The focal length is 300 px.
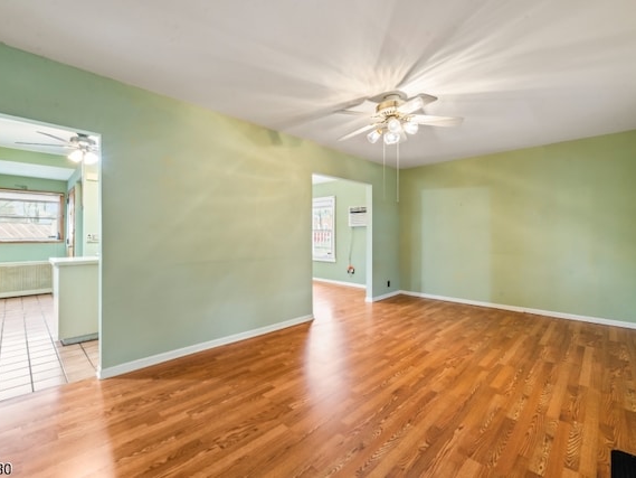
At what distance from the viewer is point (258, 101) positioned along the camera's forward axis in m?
2.92

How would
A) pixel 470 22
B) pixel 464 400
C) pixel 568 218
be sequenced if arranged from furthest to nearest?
pixel 568 218 > pixel 464 400 > pixel 470 22

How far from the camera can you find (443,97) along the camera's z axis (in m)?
2.88

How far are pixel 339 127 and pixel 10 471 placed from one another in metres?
3.83

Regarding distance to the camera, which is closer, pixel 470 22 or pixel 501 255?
pixel 470 22

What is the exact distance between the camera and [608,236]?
13.4 ft

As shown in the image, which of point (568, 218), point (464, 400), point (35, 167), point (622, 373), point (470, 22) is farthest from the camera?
point (35, 167)

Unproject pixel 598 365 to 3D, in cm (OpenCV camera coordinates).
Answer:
(263, 119, 287)

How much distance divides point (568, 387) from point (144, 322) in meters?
3.66

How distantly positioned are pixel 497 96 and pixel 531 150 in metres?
2.31

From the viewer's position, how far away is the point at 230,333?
336cm

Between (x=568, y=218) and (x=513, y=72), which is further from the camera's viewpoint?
(x=568, y=218)

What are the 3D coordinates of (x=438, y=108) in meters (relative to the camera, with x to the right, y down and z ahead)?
(1.25, -1.36, 3.12)

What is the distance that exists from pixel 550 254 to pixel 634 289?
934 millimetres

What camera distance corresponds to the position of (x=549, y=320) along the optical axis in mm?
4308

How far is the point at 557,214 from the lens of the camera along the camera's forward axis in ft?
14.5

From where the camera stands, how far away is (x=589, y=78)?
2.59m

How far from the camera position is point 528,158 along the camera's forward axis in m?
4.64

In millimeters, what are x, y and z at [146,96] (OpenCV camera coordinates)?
(-1594, -1319, 2707)

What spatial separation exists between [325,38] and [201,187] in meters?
1.87

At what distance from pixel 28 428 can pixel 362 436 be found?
2108mm

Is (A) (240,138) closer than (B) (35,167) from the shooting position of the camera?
Yes

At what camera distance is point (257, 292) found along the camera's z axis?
3.62m
